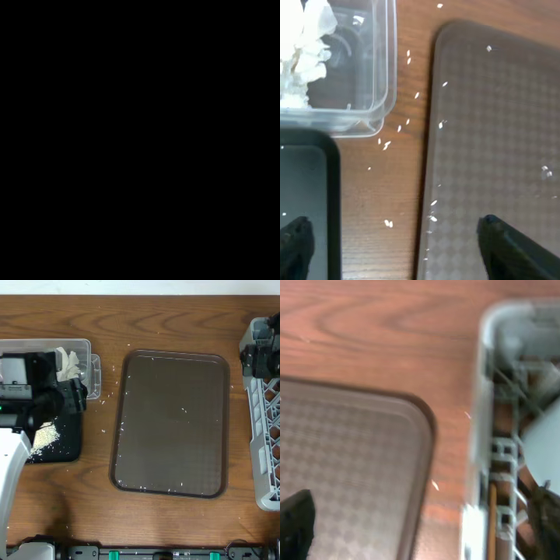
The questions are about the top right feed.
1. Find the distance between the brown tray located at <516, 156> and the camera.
approx. 338 mm
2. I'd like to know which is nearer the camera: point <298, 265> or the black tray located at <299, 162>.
point <298, 265>
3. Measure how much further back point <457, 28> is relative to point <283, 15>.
approx. 126 mm
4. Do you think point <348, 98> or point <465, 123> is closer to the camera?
point <348, 98>
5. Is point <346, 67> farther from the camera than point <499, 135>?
no
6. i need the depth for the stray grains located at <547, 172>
approx. 355 mm
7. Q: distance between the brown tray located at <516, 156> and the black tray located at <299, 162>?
approx. 262 mm
